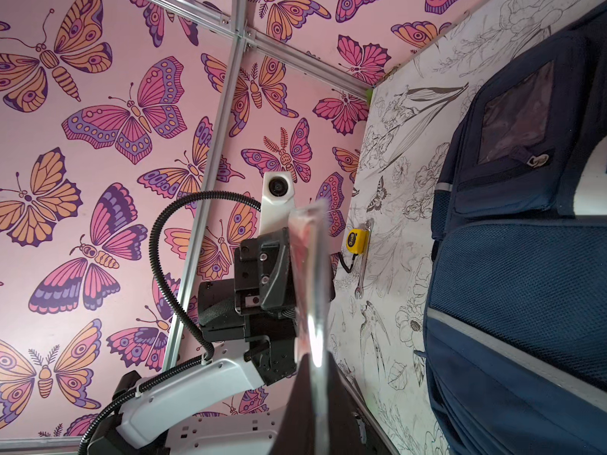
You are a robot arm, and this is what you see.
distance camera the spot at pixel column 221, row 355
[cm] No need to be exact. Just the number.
37

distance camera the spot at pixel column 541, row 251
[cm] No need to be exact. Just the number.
19

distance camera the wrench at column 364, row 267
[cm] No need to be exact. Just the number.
60

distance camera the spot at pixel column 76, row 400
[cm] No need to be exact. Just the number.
65

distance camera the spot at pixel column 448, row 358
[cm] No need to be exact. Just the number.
25

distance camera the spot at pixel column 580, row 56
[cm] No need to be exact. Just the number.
21

